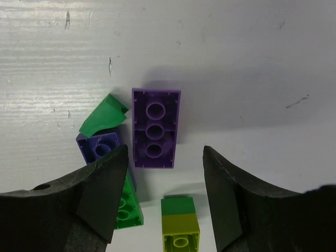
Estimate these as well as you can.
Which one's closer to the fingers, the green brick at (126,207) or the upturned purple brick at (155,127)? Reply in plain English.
Relative to the fingertips, the closer of the green brick at (126,207) and the upturned purple brick at (155,127) is the upturned purple brick.
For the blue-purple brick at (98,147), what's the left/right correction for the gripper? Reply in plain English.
The left/right gap between the gripper fingers and the blue-purple brick at (98,147) measures 2.1 inches to the left.
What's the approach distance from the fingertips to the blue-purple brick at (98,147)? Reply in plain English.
The approach-axis offset between the TCP and the blue-purple brick at (98,147) is 0.3 inches.
